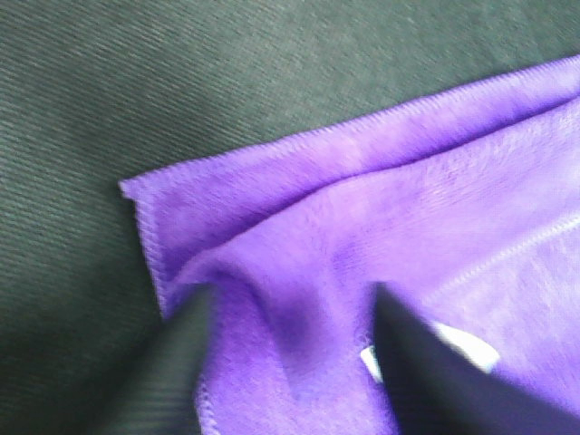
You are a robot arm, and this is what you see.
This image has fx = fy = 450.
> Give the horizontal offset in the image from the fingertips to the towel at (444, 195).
Right: 6.2 cm.
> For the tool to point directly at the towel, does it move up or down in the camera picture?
Up.
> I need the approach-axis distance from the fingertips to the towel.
~6.1 cm.
